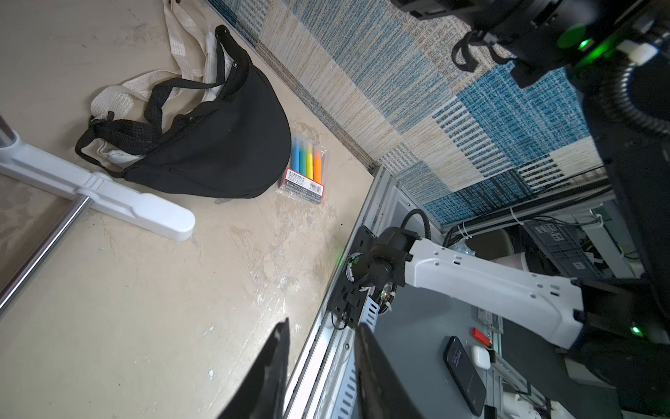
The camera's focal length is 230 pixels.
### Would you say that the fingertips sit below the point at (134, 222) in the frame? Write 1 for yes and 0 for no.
1

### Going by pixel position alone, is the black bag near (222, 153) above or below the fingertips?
above

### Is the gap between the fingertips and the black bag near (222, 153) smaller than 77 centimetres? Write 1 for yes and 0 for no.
1

